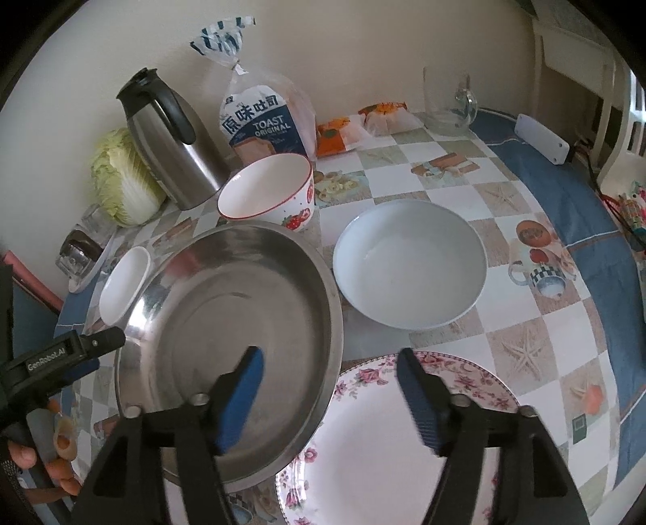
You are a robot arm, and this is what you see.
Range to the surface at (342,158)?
34.2cm
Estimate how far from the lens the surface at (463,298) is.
15.3cm
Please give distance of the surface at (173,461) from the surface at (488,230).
35.8cm
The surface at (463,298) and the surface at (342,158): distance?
28.5cm
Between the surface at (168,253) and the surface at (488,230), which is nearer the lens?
the surface at (488,230)
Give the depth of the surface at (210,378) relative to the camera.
18.4cm
